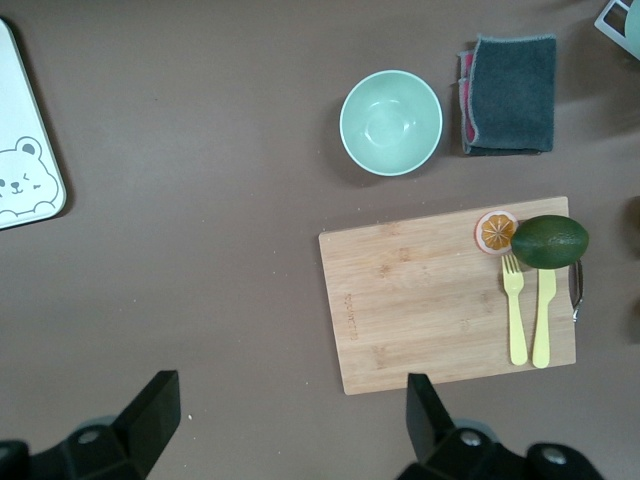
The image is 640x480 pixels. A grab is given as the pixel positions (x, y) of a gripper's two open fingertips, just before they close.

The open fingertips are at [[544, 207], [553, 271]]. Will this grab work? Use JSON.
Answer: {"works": true}

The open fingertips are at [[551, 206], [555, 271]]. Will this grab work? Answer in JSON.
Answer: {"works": true}

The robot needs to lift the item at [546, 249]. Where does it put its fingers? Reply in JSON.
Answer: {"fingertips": [[542, 273], [549, 207]]}

